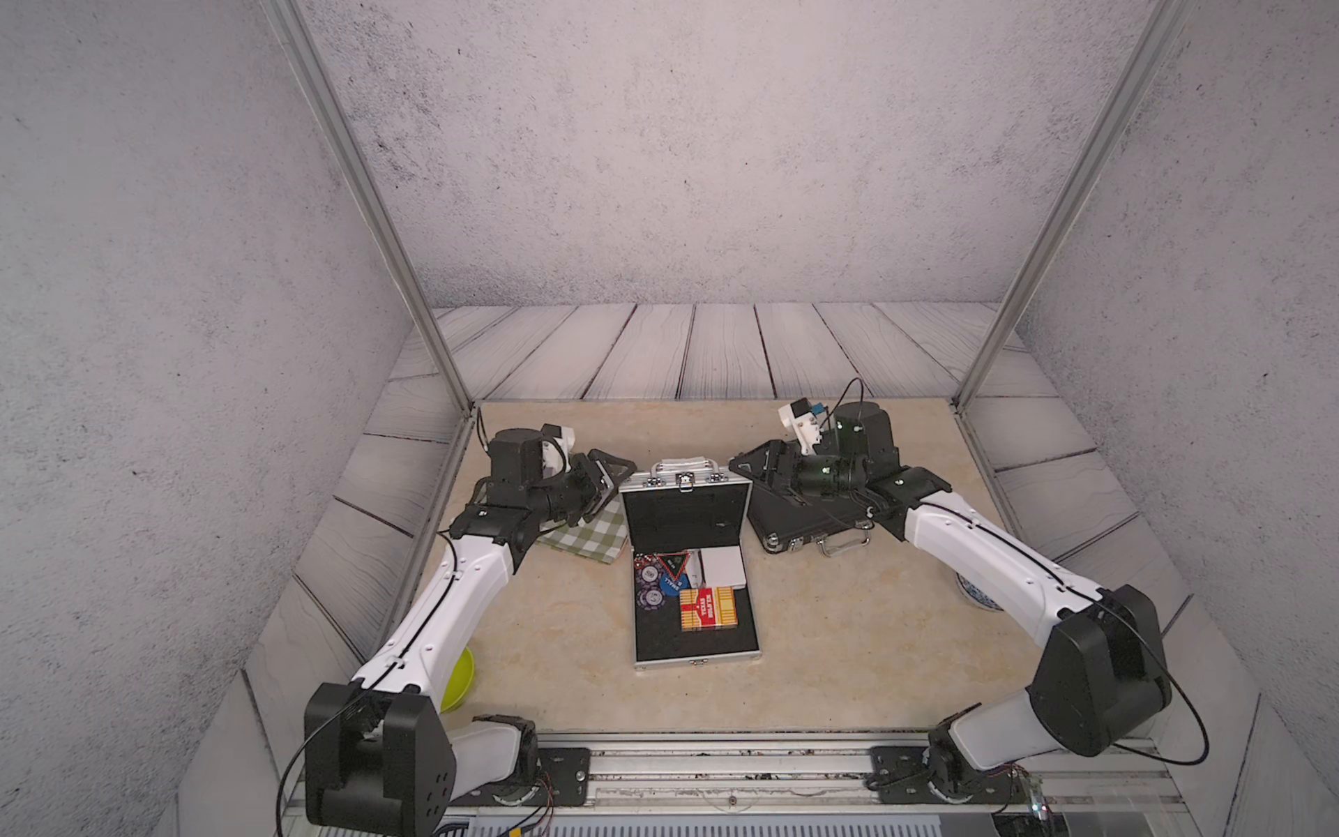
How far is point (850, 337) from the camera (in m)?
1.147
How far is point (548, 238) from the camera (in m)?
0.972
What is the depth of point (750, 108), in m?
0.813
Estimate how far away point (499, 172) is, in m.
0.879
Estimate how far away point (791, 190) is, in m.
0.904
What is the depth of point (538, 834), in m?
0.708
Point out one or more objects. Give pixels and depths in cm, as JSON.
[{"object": "aluminium front rail", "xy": [714, 779], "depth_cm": 75.7}]
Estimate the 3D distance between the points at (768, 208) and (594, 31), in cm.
37.2
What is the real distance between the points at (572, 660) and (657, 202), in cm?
79.0
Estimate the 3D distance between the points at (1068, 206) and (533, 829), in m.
1.269
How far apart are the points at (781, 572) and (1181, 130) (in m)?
0.860
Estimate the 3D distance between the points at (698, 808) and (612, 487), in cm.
45.9
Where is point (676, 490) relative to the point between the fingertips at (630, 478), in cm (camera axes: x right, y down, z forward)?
7.0, 1.8, -1.1
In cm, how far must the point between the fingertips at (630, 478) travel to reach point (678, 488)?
7.7
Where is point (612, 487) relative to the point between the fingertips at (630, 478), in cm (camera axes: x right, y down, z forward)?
-1.4, 0.7, -9.2
